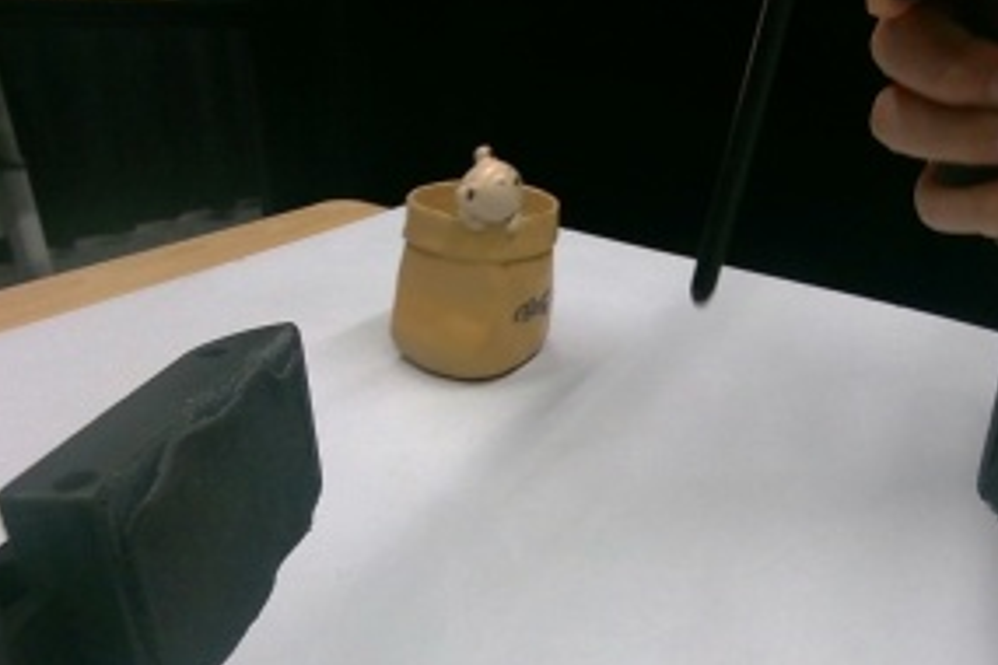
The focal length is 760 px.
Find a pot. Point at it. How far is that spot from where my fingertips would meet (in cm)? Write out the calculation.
Where the fingertips would meet: pixel (666, 405), depth ≈ 11.2 cm
Pot: pixel (474, 278), depth ≈ 34.4 cm
Ahead = object depth − fingertip depth = 34.4 − 11.2 = 23.2 cm
Right of the fingertips ≈ -6.6 cm
Down from the fingertips ≈ -5.4 cm
Distance = √(ahead² + right² + down²) = √(23.2² + (-6.6)² + (-5.4)²) = 24.7 cm
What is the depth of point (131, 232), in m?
2.250
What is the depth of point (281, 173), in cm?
146.6
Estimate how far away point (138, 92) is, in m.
2.118
